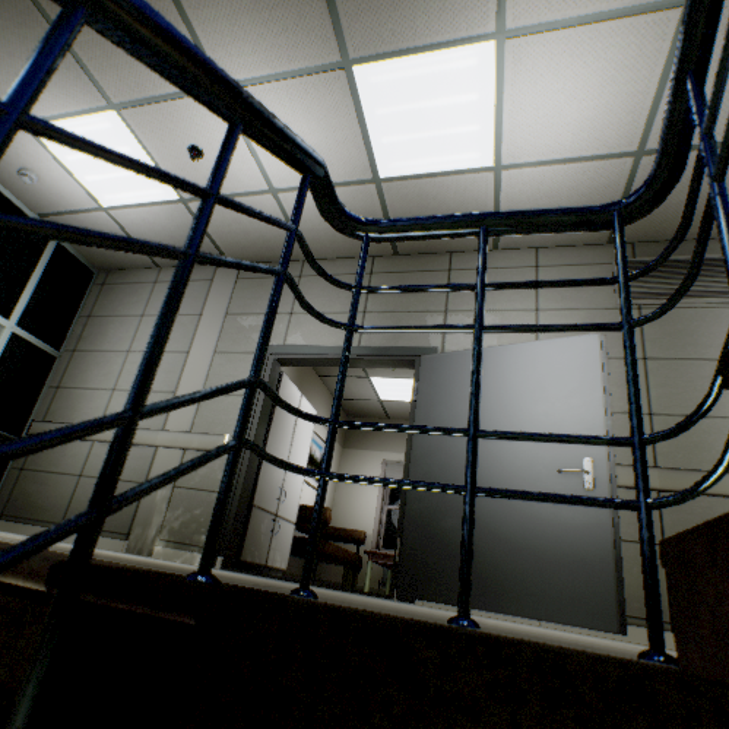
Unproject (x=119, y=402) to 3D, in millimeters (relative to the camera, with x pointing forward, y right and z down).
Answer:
(4987, -2689, 424)

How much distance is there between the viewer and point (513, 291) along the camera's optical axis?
4.50m

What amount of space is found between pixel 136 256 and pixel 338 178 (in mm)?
2955

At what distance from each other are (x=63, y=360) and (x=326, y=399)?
4287 mm

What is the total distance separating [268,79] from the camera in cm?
349

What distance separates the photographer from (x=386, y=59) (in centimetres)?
326

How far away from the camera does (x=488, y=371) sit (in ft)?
12.7

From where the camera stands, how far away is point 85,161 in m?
4.40

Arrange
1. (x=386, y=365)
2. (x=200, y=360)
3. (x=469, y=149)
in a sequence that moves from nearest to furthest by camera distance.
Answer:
(x=469, y=149), (x=386, y=365), (x=200, y=360)

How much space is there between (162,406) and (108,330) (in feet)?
18.6

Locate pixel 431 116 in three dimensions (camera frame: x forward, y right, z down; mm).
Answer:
(3570, 490, -1829)

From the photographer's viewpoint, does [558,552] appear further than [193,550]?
No

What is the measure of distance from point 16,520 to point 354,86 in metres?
5.14

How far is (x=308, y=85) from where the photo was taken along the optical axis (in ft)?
11.4

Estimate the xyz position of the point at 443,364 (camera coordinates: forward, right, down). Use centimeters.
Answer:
(413, 68, 1)

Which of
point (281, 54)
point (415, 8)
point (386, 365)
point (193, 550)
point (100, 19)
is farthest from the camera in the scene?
point (386, 365)

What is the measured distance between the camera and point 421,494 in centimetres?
367

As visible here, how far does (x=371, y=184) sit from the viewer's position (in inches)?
166

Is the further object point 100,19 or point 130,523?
point 130,523

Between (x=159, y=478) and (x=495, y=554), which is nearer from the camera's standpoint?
(x=159, y=478)

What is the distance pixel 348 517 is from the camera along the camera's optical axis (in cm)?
883

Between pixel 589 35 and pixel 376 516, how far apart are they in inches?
299

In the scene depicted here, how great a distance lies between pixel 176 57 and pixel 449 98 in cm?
328
